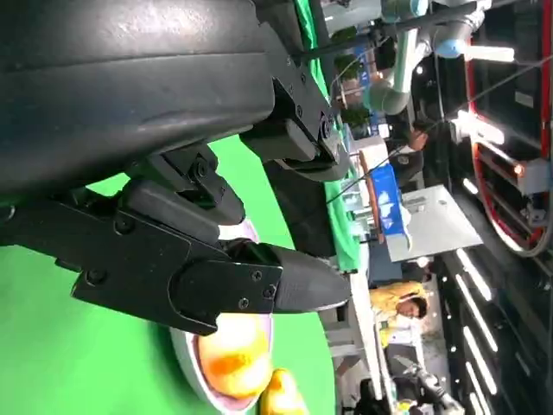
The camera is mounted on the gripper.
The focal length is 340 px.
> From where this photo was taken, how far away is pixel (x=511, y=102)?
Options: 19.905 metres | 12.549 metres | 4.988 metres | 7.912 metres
4.988 metres
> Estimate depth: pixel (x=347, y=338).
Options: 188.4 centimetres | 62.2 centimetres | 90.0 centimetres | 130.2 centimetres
130.2 centimetres
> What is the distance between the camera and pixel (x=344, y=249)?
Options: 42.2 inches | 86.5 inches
42.2 inches
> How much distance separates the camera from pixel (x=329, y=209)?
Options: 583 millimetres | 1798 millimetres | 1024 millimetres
1024 millimetres
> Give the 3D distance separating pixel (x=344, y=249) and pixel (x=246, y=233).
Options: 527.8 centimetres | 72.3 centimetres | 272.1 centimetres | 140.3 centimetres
72.3 centimetres
